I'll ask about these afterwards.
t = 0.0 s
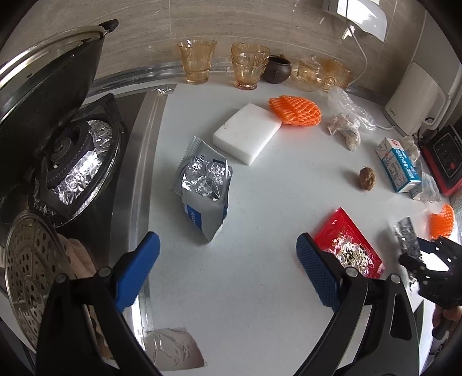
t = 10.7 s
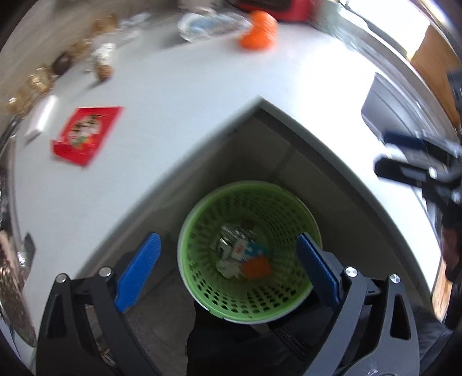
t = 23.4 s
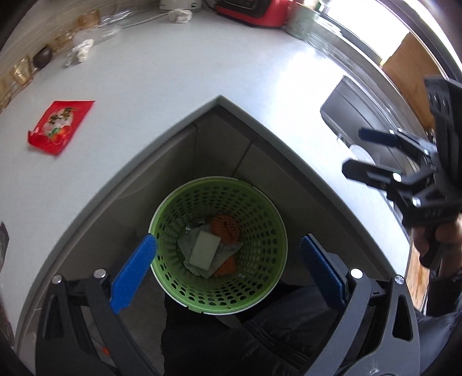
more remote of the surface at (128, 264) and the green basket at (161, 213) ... The green basket at (161, 213).
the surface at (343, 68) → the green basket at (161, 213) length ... 71.0 centimetres.
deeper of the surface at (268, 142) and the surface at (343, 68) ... The surface at (343, 68).
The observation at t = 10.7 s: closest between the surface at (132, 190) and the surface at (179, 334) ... The surface at (132, 190).
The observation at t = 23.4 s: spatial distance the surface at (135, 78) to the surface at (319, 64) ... 45.6 centimetres.
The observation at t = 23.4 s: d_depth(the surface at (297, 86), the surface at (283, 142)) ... 5.9 centimetres.
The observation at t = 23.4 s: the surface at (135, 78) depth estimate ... 20.7 centimetres.
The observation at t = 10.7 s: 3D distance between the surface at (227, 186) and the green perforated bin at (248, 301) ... 25.7 centimetres.
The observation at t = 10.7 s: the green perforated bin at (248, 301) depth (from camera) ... 33.7 centimetres.
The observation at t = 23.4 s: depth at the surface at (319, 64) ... 35.6 centimetres.
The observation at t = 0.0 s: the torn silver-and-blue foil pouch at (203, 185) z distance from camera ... 15.7 centimetres.
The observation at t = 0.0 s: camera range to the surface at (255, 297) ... 14.3 centimetres.
